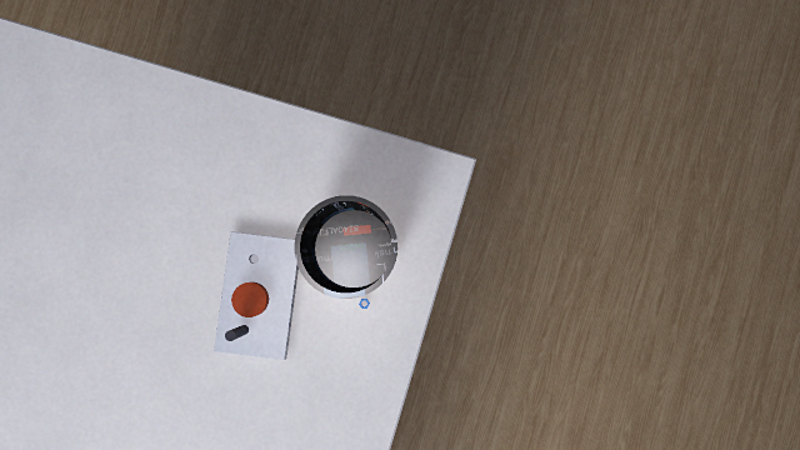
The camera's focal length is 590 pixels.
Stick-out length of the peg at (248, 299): 0.01 meters
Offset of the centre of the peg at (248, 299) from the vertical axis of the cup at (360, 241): 0.11 meters
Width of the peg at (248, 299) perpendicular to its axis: 0.03 meters
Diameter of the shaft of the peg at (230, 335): 0.01 meters
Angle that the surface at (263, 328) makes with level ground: 0 degrees
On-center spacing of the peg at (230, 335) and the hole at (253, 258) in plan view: 0.07 meters
